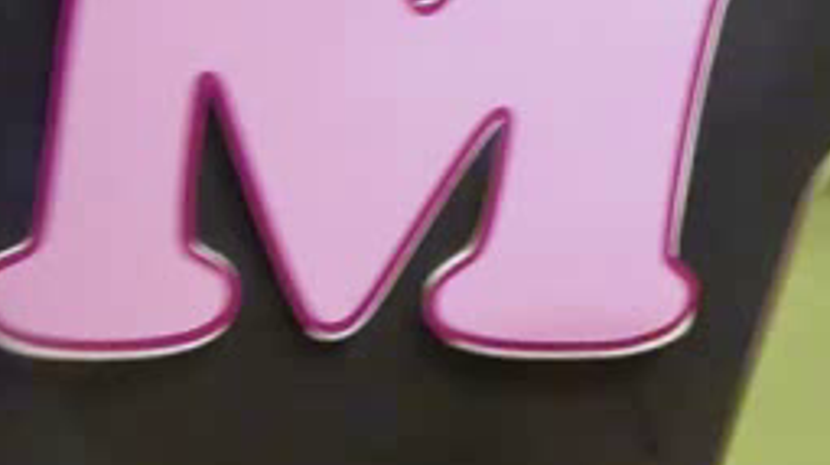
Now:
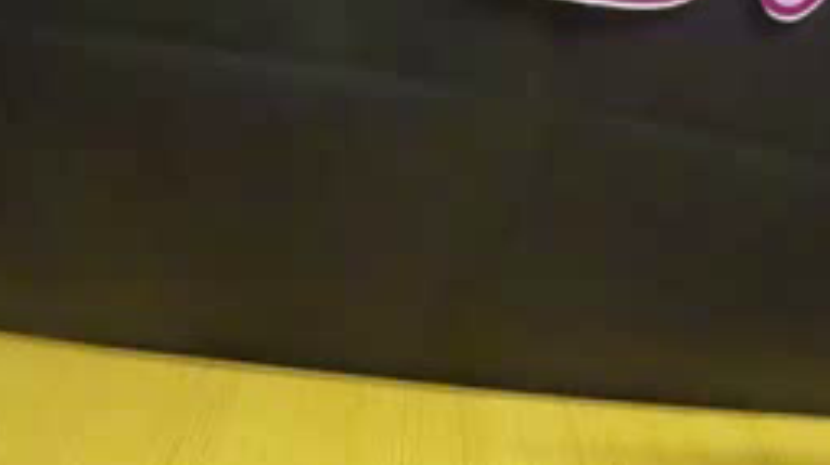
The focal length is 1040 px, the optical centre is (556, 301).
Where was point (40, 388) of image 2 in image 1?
out of view
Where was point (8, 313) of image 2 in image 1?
out of view
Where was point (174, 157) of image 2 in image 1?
out of view
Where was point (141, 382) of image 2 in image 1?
out of view
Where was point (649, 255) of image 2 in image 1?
out of view
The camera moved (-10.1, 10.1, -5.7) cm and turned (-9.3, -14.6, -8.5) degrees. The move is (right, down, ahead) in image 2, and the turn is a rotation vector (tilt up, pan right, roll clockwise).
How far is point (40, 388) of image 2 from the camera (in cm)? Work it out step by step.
Match in image 1: out of view, so can't triangulate
Depth by eye: about 60.3 cm
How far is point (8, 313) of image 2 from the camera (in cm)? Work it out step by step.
Match in image 1: out of view, so can't triangulate
Depth by eye: about 61.6 cm
